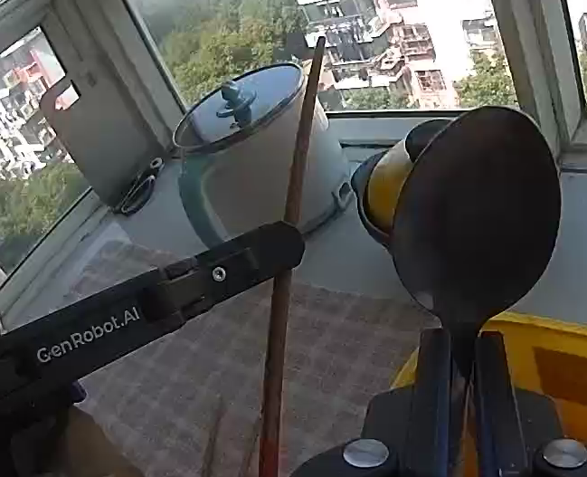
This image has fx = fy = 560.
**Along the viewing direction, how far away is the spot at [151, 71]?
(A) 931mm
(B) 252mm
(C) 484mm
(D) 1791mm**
A

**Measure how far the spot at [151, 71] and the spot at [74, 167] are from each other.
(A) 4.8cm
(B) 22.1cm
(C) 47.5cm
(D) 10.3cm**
B

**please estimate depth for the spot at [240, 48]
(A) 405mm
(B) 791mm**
B

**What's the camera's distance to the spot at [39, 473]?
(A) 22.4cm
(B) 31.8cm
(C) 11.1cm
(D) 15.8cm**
D

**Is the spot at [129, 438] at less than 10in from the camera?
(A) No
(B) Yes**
A

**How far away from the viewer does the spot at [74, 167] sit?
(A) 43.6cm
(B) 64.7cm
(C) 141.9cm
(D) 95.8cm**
D

